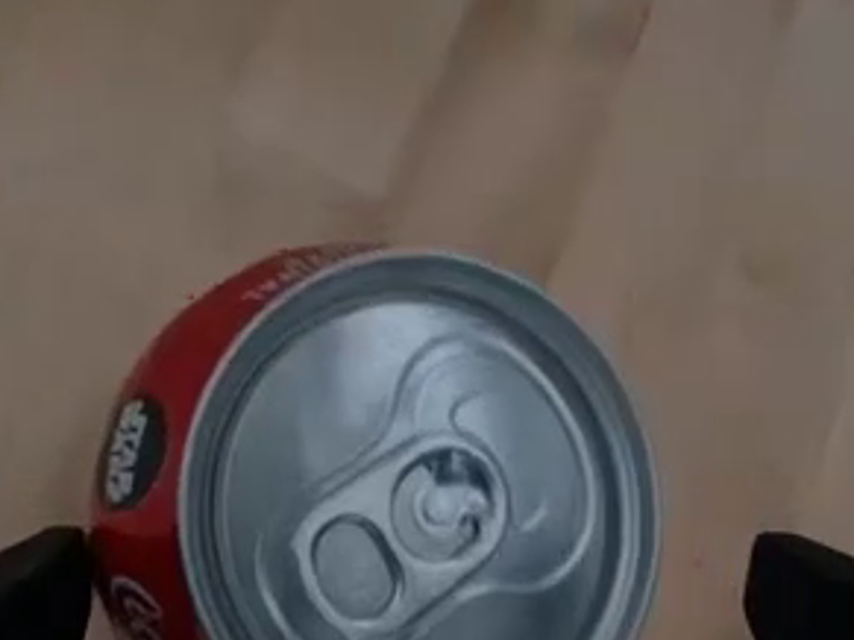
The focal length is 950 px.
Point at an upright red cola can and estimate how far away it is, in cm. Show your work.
Location: (380, 515)
Endpoints: (92, 518), (652, 518)
Size in the image = 652 - 92 = 560 px
Real size ≈ 6.3 cm
Distance from the camera = focal length · real size / size in the image = 950 · 6.3 / 560 = 10.7 cm
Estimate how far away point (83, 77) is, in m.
0.218
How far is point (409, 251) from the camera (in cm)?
10.5
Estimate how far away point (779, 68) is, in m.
0.290
